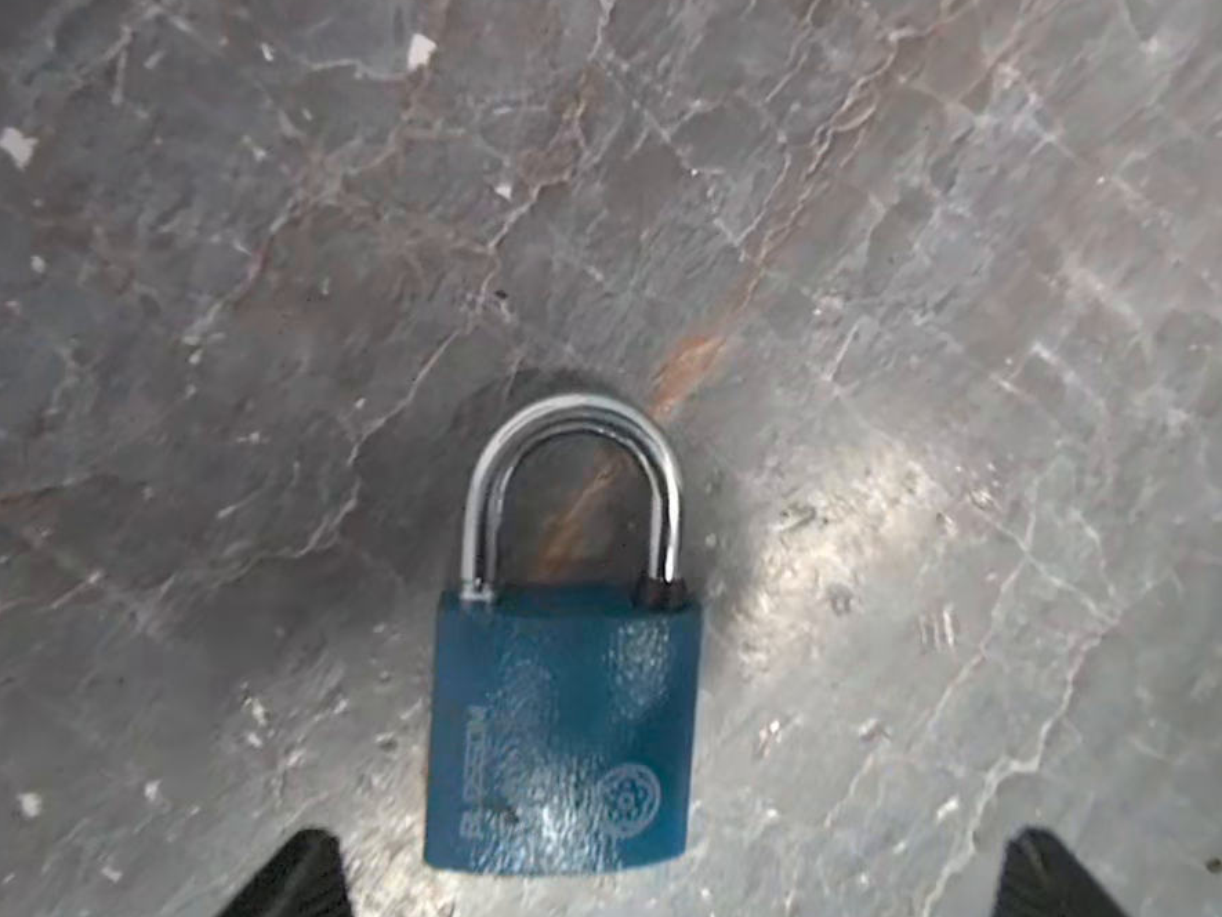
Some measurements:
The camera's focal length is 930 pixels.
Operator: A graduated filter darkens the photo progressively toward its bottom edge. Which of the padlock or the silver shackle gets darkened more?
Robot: the padlock
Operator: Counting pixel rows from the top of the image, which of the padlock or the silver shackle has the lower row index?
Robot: the silver shackle
